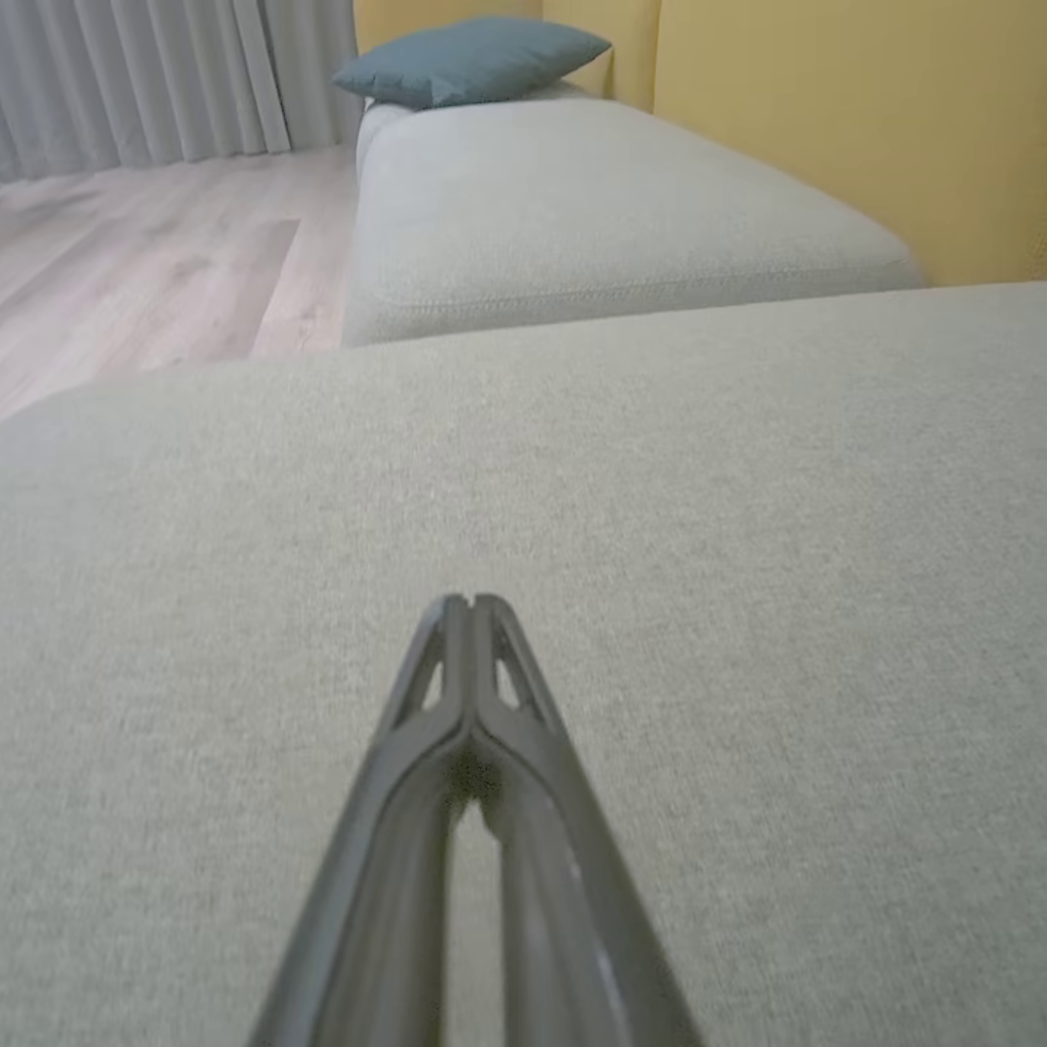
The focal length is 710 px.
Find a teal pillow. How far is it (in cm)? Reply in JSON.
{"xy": [483, 60], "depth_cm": 149.8}
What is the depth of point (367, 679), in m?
0.237
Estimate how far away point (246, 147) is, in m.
3.333
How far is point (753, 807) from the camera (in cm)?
19.6
